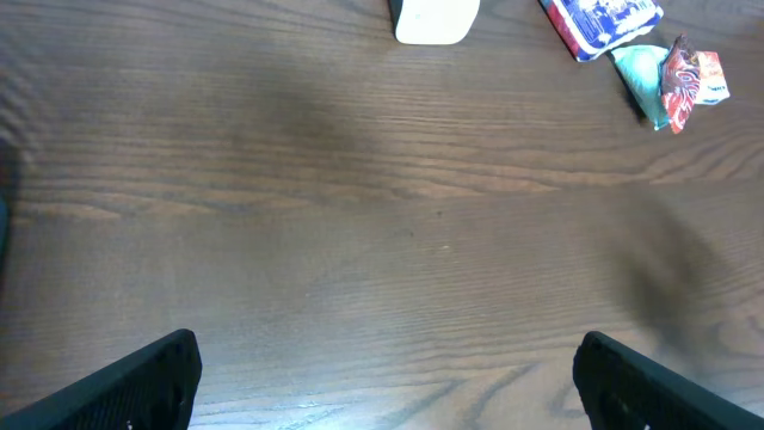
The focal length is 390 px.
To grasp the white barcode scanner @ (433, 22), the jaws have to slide right.
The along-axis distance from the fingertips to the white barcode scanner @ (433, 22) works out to 15.8 inches.
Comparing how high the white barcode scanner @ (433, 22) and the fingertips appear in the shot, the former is higher.
